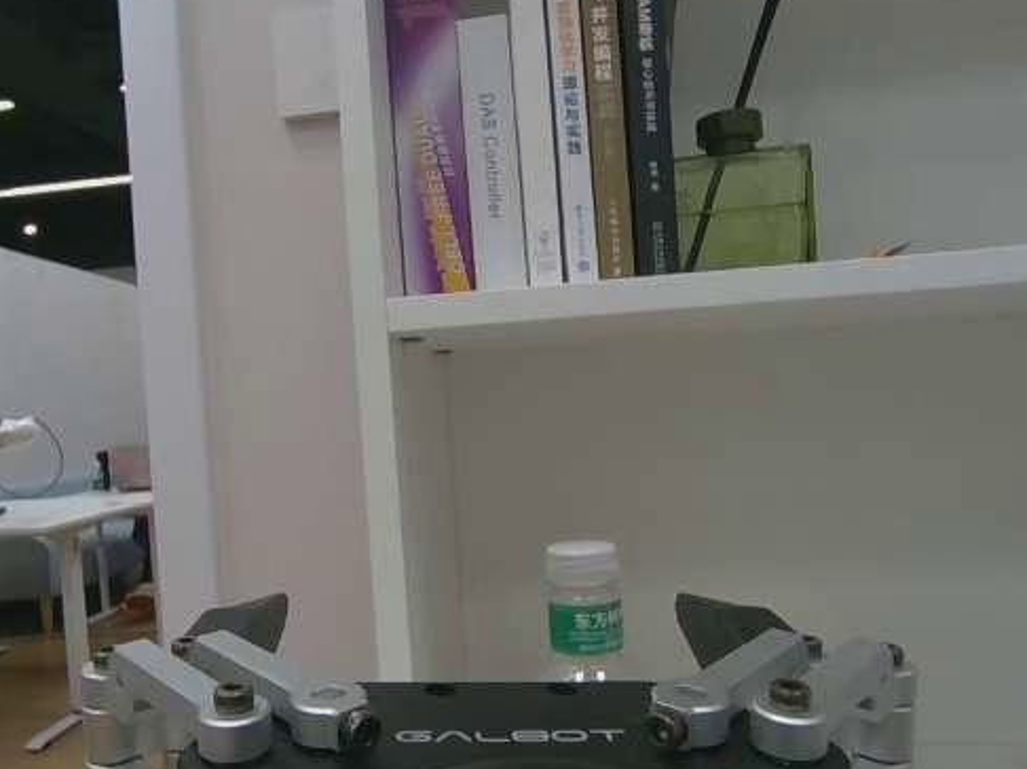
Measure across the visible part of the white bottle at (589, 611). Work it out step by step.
Actual size ≈ 4.0 cm
Edges: (548, 611), (622, 611)
Size in the image = 622 - 548 = 74 px
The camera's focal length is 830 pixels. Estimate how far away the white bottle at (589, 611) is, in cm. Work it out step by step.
Distance = focal length * actual size / size in the image = 830 * 4.0 / 74 = 44.9 cm
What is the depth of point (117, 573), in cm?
431.0
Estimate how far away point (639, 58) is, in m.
0.47
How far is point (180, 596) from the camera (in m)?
0.71
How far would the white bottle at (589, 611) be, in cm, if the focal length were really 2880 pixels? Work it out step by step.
Distance = focal length * actual size / size in the image = 2880 * 4.0 / 74 = 155.7 cm
